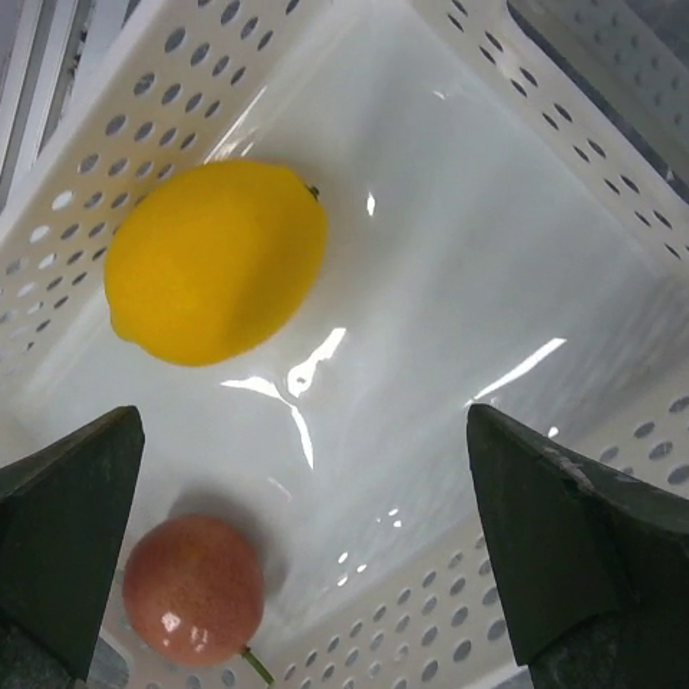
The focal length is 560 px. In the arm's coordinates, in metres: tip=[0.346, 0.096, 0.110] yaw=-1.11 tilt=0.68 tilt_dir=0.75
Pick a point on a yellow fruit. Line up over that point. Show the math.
Yellow fruit: pixel (213, 261)
Spot straight below the gripper: (352, 339)
Offset right in the picture: about -0.039 m
Offset up in the picture: about 0.037 m
Picture right, in the arm's axes = (cos(yaw), sin(yaw)) = (cos(-1.11), sin(-1.11)) = (0.445, -0.896)
Picture up, in the arm's axes = (-sin(yaw), cos(yaw)) = (0.896, 0.445)
Move = offset right * picture right + offset up * picture up = -0.039 * (0.445, -0.896) + 0.037 * (0.896, 0.445) = (0.016, 0.051) m
New position = tip + move = (0.346, 0.096) + (0.016, 0.051) = (0.362, 0.147) m
Length of the move = sqrt(0.016^2 + 0.051^2) = 0.053 m
Lined up before moving (within 0.02 m)? 0.053 >= 0.02, so no
